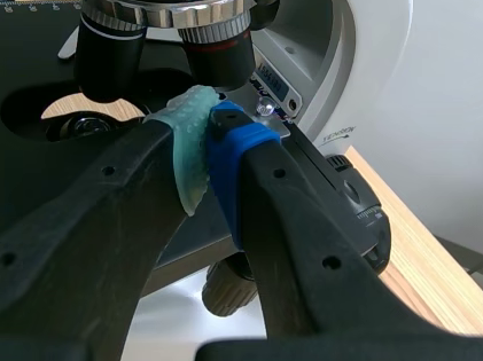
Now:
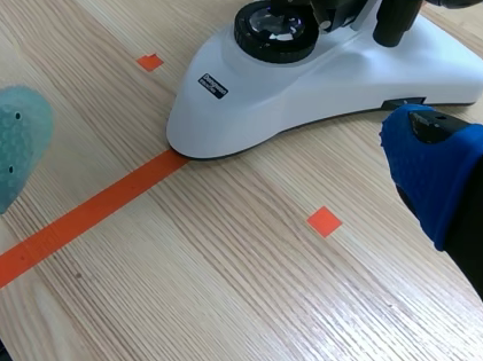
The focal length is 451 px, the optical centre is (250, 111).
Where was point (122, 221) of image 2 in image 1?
out of view
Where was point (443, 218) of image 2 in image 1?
on the gripper
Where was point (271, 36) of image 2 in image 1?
hidden
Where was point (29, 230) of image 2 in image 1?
out of view
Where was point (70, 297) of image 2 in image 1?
out of view
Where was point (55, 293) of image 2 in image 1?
out of view
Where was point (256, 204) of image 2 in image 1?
out of view
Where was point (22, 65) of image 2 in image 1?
out of view
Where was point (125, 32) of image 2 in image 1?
out of view
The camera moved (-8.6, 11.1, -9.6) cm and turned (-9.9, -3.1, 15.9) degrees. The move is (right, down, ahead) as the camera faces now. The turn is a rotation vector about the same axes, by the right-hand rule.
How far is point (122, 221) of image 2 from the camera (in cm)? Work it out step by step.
Same point in image 1: out of view, so can't triangulate
Estimated depth ≈ 31.2 cm
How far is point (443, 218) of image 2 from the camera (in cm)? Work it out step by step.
Same point in image 1: it moves with the camera, so can't triangulate
Estimated depth ≈ 9.7 cm
